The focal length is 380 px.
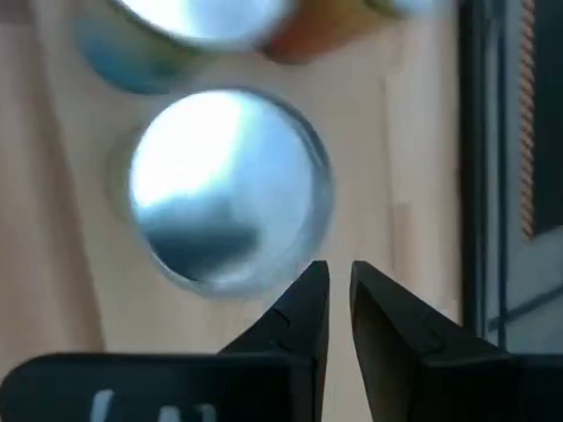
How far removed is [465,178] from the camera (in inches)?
14.60

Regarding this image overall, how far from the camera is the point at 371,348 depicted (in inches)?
3.29

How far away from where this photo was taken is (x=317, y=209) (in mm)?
265

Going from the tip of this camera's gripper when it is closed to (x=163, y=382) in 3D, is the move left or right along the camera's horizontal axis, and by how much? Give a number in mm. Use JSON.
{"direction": "left", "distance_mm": 28}

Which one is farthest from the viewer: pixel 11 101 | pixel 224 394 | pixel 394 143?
pixel 394 143

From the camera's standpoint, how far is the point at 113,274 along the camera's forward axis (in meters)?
0.24

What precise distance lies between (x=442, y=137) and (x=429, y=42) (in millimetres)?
87

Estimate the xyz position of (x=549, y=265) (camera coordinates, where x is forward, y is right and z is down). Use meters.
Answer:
(2.002, 1.491, 0.303)

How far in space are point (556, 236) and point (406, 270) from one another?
7.104 ft

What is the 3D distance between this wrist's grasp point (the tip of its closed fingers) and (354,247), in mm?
216

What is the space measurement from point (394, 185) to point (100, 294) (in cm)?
24.4

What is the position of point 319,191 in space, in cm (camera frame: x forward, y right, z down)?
(26.6, 2.7, -1.3)

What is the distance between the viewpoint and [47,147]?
0.707ft

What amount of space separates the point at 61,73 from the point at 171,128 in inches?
2.55

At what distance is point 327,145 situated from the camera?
0.972 feet

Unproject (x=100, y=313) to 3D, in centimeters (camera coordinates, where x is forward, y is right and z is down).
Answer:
(23.5, -10.9, 6.2)

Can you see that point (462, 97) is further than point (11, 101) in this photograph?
Yes

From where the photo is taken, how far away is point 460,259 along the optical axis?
38.6 cm

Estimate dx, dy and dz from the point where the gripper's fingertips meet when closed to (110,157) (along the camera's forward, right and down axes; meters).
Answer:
(0.121, -0.117, -0.051)

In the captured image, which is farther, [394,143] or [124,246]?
[394,143]

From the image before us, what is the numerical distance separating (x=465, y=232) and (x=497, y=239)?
0.04 meters

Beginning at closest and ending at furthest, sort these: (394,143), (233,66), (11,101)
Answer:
1. (11,101)
2. (233,66)
3. (394,143)

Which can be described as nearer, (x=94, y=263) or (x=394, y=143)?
(x=94, y=263)

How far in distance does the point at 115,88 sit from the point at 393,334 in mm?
218

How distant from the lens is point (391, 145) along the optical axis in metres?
0.33

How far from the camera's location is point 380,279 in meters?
0.09

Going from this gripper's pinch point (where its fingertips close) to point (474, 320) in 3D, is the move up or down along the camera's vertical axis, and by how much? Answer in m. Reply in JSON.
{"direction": "down", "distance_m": 0.098}
